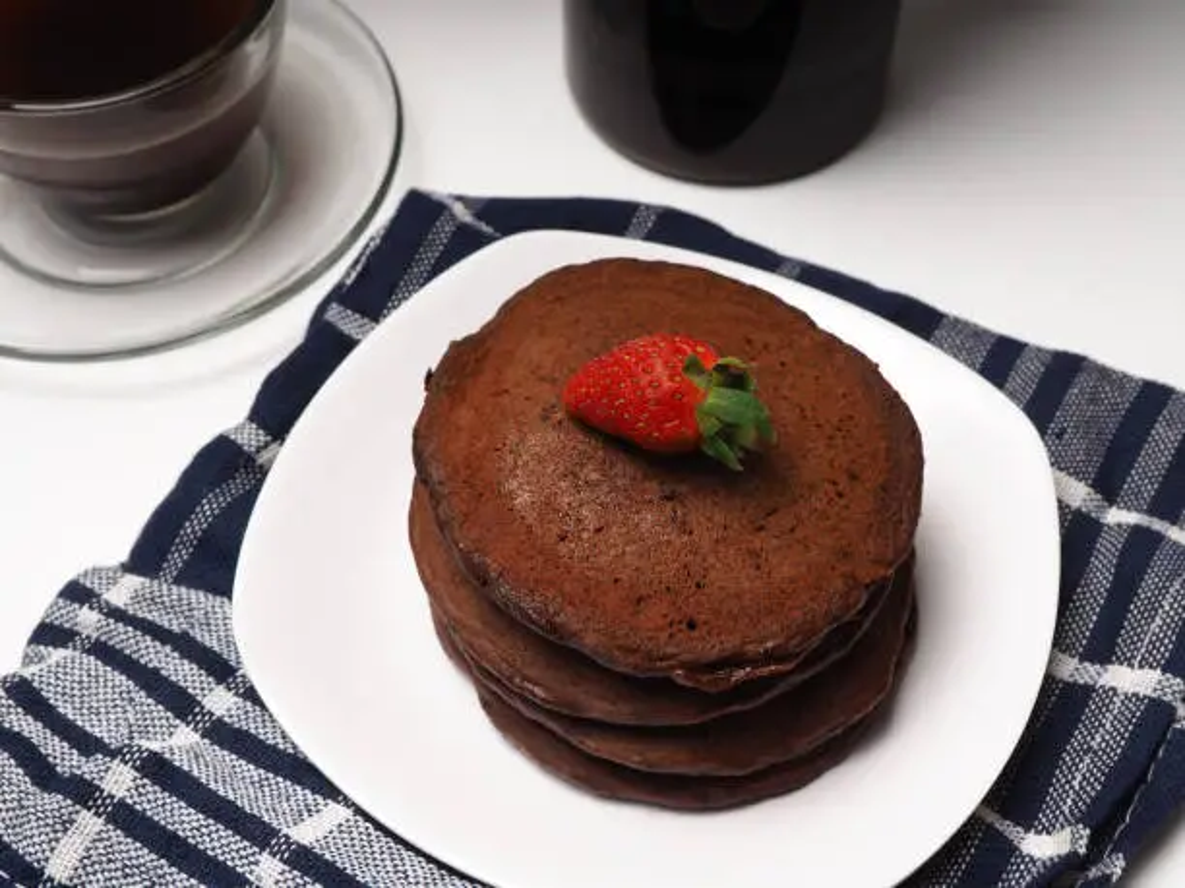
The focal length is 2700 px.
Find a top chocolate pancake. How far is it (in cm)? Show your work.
Position in the image: (668, 515)
Endpoints: (417, 422), (912, 534)
Apparent size = √((912 − 417)² + (534 − 422)²) = 508 px
True size ≈ 10.6 cm
Distance from the camera = focal length × true size ÷ apparent size = 2700 × 10.6 ÷ 508 = 56.3 cm
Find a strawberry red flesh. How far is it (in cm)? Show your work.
Position in the image: (670, 399)
Endpoints: (570, 380), (767, 416)
Apparent size = √((767 − 570)² + (416 − 380)²) = 200 px
True size ≈ 4.1 cm
Distance from the camera = focal length × true size ÷ apparent size = 2700 × 4.1 ÷ 200 = 55.3 cm
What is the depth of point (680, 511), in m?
0.558
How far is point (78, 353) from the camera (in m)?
0.691
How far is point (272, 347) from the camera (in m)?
0.695
